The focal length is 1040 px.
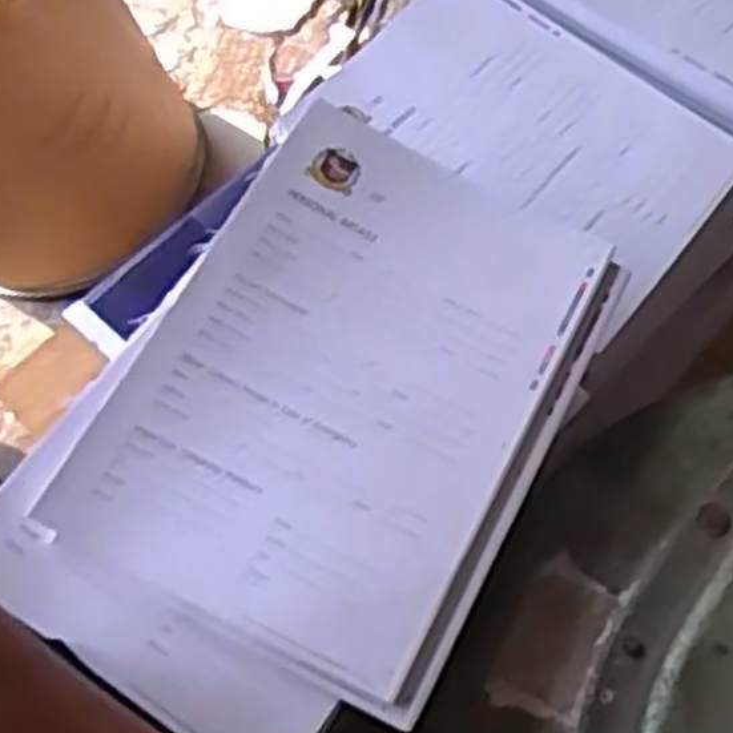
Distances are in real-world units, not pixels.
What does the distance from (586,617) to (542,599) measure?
0.078ft

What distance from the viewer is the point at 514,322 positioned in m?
0.52

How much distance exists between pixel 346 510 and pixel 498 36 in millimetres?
353

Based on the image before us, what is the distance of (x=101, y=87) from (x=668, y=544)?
3.487ft

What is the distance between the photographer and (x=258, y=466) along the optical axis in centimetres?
51.2

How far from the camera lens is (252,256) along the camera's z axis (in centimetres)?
54.4

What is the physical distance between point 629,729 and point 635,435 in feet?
0.48

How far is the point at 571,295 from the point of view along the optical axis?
527 millimetres

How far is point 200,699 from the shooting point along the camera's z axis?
0.49m

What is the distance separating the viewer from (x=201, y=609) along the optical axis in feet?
1.62

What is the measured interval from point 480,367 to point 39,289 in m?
1.21

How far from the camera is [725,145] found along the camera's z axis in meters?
0.62

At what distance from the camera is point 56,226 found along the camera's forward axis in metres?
1.46

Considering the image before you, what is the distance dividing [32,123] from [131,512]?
880 millimetres

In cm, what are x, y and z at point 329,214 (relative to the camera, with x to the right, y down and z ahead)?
(-1.7, -8.0, 54.9)

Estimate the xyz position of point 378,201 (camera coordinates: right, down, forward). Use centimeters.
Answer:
(0.8, -8.9, 55.4)

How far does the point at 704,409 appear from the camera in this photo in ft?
1.82

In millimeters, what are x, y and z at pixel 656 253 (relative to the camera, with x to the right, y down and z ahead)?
(175, -68, 604)
